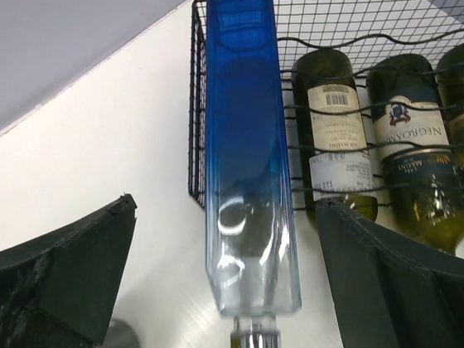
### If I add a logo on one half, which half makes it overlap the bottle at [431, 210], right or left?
Right

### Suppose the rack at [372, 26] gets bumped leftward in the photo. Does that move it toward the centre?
Yes

